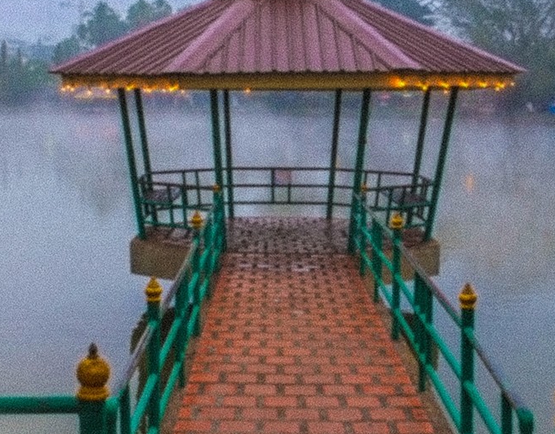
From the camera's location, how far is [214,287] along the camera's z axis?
10339 mm

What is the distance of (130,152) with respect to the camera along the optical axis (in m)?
14.2

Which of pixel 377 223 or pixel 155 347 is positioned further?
pixel 377 223

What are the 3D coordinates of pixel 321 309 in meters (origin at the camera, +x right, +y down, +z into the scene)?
(0.44, 0.93, 9.32)

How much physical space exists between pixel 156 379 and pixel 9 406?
1.75 meters

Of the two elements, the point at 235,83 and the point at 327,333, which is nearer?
the point at 327,333

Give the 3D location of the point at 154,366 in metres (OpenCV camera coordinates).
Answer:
(-0.67, 0.82, 5.16)

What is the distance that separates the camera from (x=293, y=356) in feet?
25.4

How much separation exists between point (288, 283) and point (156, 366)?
538 cm

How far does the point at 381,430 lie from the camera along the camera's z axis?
6.04 meters

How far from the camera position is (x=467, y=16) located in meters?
63.8

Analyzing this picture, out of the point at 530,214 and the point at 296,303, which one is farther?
the point at 530,214

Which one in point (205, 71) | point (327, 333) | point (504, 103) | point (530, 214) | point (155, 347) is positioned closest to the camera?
point (155, 347)

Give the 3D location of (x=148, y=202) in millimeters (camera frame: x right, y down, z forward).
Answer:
(-1769, -202, 12923)

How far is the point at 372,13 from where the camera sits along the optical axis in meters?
13.0

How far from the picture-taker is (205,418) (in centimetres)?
624

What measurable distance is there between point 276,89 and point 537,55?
174 feet

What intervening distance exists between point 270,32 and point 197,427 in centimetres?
679

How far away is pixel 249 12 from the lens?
12268 mm

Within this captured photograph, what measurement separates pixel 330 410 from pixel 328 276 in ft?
15.2

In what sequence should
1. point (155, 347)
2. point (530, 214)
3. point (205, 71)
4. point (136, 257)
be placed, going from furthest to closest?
point (530, 214), point (136, 257), point (205, 71), point (155, 347)

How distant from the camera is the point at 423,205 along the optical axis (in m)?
13.0

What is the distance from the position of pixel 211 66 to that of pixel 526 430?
767 cm
